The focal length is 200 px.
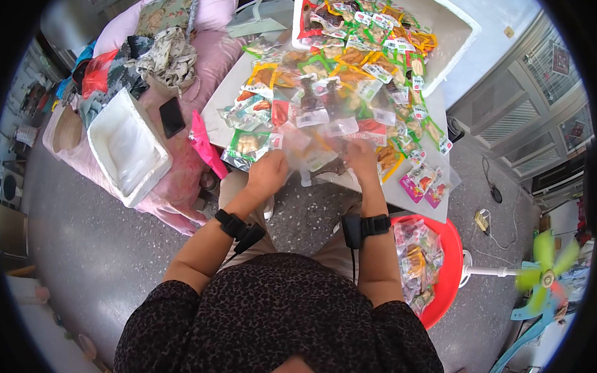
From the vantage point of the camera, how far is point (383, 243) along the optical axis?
1.104ft

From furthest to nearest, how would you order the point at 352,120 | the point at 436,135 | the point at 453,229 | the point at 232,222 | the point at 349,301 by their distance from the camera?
the point at 453,229
the point at 436,135
the point at 352,120
the point at 232,222
the point at 349,301

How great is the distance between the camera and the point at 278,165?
37.4 cm

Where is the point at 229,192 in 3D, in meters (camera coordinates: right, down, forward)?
(-0.177, 0.014, 0.488)

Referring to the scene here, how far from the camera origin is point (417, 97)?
54.8cm

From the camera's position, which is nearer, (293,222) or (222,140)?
(222,140)

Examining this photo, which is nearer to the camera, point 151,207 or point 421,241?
point 151,207

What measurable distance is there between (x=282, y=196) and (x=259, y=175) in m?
0.579

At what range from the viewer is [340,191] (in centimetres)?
94.9

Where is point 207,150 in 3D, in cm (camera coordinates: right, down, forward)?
(-23.9, -9.4, 48.0)

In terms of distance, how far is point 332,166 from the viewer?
1.519 feet

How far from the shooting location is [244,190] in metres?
0.364

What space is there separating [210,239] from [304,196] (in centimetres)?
67.0

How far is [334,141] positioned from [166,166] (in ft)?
1.529

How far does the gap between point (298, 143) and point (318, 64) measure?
26.4 cm

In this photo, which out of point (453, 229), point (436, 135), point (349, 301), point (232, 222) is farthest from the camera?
point (453, 229)

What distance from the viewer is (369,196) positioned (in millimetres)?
372

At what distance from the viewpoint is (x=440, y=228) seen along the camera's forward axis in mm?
841

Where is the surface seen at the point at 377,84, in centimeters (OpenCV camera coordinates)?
(20.9, -27.0, 44.7)

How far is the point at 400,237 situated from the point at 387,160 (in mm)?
497

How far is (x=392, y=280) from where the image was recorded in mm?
309

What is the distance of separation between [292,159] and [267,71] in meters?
0.284
